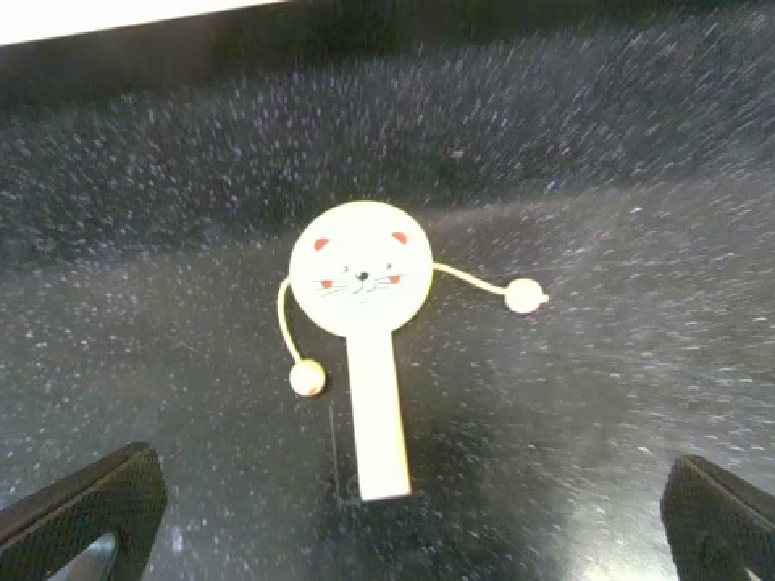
### Quick one: tapping the small bead at <520, 297> to move it farther from the wooden rattle drum at <367, 351>. left or right side, as seen in the image?
A. left
B. right
A

### In Hebrew reading order, which of the small bead at <520, 297> or the wooden rattle drum at <367, 351> would be read last?
A. the small bead
B. the wooden rattle drum
B

